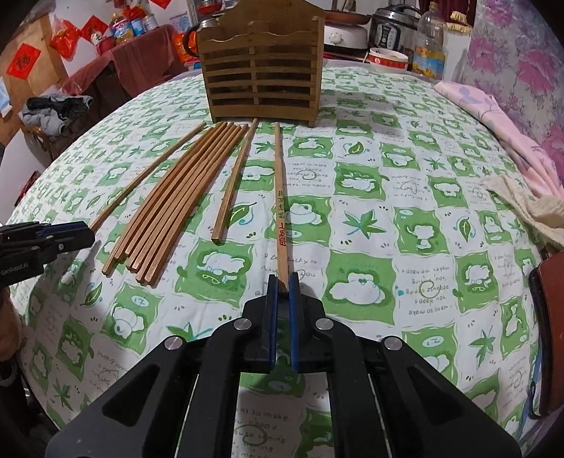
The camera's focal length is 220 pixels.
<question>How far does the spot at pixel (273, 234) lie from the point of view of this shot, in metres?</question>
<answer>0.150m</answer>
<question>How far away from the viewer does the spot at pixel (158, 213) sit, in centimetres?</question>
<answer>16.6cm</answer>
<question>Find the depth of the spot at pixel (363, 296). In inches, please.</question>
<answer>4.6in</answer>
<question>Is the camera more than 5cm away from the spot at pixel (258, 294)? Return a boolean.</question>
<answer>true</answer>
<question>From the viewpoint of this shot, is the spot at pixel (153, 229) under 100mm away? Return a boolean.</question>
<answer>false</answer>
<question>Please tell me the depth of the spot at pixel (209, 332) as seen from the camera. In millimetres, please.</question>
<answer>109mm</answer>
